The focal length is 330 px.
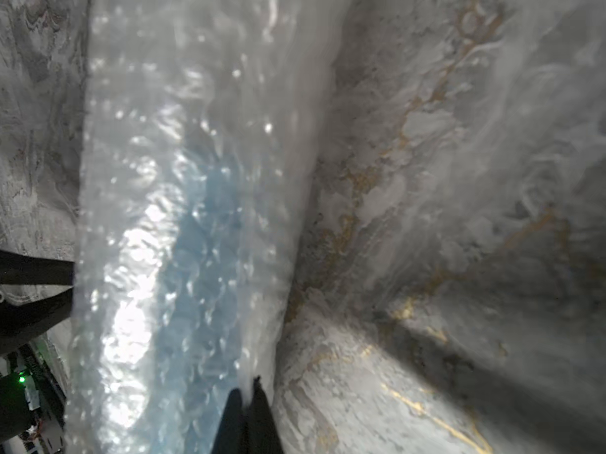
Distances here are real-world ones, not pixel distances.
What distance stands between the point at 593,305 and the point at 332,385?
0.077 metres

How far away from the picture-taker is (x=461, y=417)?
0.101 m

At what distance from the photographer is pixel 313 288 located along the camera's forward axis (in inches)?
4.82

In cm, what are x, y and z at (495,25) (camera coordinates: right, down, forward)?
(4.4, -4.4, 8.5)

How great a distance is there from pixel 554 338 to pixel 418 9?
0.273 feet

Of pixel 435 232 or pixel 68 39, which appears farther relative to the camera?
pixel 68 39

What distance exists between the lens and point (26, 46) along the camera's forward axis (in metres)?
0.248

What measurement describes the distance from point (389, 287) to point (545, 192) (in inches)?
1.74

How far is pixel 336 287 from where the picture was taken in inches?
4.62

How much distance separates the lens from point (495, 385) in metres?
0.096

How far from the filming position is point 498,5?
0.084 metres

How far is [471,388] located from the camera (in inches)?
3.89

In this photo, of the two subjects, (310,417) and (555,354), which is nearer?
(555,354)

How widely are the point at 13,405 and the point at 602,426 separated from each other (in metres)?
0.460

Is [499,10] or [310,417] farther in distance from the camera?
[310,417]

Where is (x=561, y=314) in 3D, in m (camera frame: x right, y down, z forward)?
(0.059, 0.019, 0.086)

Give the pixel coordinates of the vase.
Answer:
(200, 265)

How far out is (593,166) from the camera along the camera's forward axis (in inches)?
3.15
